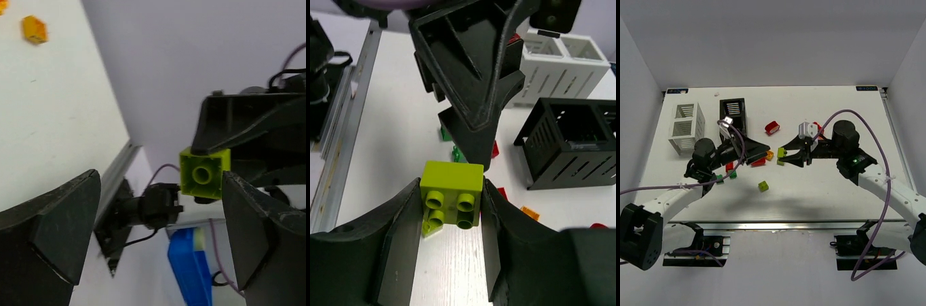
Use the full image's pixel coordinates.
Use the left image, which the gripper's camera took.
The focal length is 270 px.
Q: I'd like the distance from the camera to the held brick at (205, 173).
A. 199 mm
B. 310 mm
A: A
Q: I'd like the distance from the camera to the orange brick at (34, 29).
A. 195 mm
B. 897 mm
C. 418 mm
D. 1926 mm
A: C
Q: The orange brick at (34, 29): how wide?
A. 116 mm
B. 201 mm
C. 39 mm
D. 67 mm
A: C
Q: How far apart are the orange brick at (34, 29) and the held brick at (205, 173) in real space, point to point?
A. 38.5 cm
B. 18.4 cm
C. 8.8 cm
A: A
